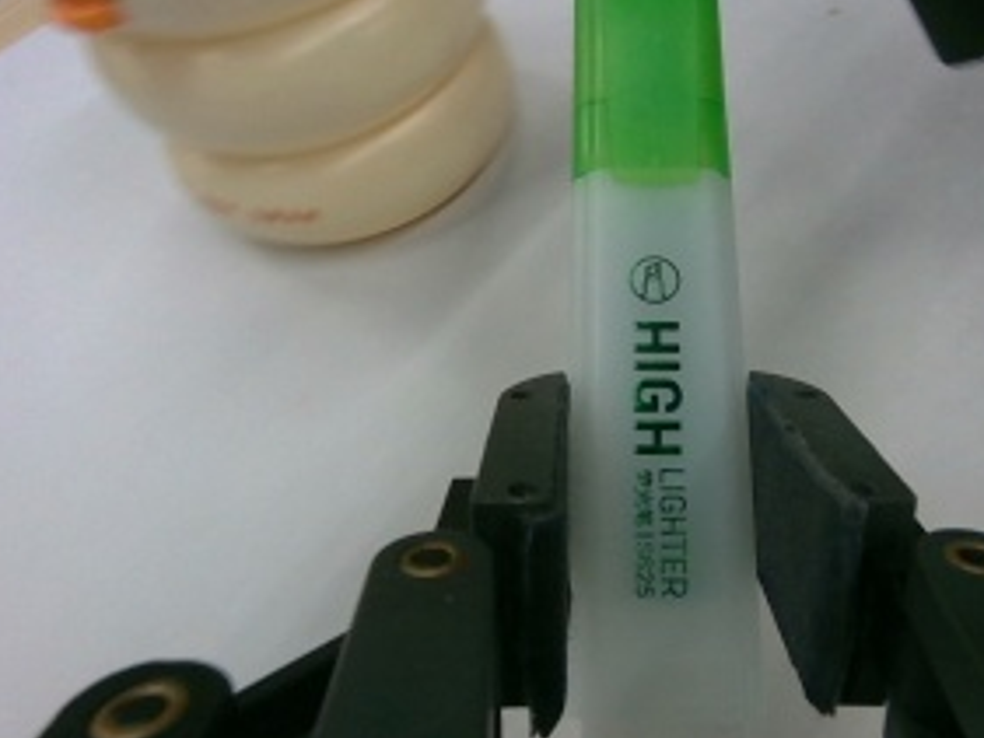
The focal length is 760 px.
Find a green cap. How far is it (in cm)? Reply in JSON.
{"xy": [649, 61], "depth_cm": 10.6}
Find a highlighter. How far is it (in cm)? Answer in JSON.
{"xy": [663, 631], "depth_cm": 8.5}
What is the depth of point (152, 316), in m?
0.220
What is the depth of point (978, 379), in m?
0.176
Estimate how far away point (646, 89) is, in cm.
10.5
